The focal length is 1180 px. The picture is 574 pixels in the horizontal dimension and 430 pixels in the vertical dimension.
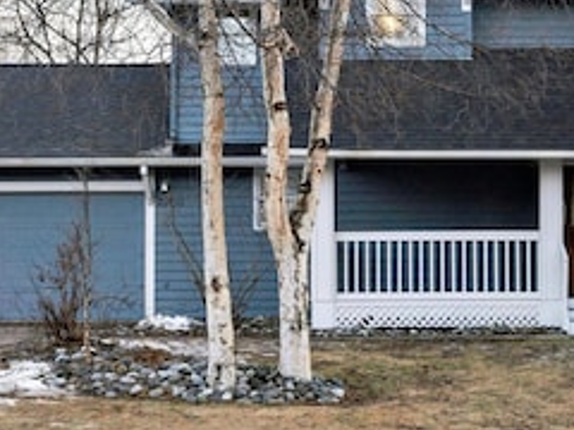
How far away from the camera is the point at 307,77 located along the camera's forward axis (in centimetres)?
1614

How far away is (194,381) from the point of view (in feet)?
36.2

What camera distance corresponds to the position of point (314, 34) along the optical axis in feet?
38.8

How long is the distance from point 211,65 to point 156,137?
6.65 m

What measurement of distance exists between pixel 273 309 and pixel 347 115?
3.08 metres

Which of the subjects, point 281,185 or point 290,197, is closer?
point 281,185

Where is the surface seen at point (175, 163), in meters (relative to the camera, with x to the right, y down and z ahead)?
(-1.50, -0.72, 16.52)

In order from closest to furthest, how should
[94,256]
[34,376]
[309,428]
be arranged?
[309,428], [34,376], [94,256]

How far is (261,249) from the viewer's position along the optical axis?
54.6ft

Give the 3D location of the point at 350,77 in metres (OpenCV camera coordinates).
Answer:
(0.83, -1.81, 15.58)

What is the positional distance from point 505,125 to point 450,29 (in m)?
1.68

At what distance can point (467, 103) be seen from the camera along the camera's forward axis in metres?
15.5

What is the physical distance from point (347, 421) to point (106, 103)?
32.7 ft

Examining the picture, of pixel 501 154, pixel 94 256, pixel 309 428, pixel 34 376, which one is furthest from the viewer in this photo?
pixel 94 256

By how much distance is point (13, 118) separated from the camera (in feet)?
59.3

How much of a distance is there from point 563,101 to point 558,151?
3.59 ft

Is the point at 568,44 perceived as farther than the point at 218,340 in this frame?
Yes

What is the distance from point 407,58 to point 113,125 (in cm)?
452

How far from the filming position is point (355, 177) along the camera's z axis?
16.4 meters

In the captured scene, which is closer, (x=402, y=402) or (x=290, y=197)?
(x=402, y=402)

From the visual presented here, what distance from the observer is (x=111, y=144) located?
17.1 metres

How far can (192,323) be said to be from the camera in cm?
1625

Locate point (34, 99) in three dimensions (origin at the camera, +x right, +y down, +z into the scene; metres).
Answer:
(-3.82, -1.79, 18.61)
